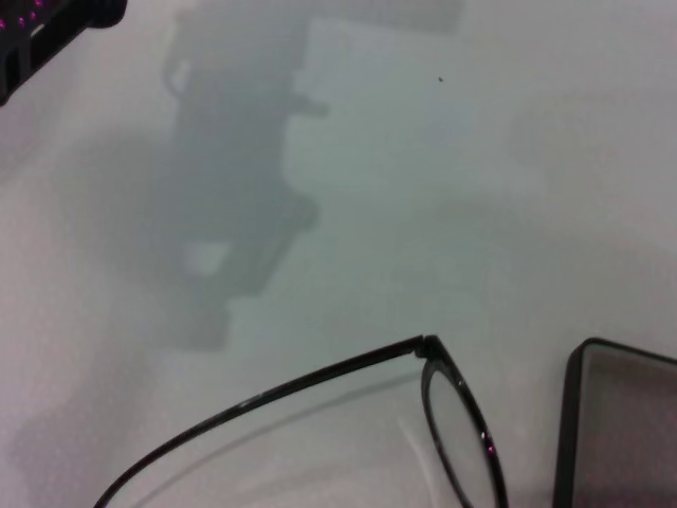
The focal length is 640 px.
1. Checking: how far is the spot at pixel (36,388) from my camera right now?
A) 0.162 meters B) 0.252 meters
B) 0.252 meters
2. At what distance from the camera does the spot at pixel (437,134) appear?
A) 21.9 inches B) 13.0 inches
B) 13.0 inches
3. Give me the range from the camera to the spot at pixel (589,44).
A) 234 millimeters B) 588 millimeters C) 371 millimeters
C) 371 millimeters
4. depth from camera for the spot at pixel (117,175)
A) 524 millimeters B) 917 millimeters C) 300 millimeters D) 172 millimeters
C) 300 millimeters
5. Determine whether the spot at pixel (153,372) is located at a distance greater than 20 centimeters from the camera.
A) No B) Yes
B) Yes
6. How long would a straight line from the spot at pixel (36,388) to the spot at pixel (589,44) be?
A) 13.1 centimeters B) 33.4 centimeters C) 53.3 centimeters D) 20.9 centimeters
B) 33.4 centimeters
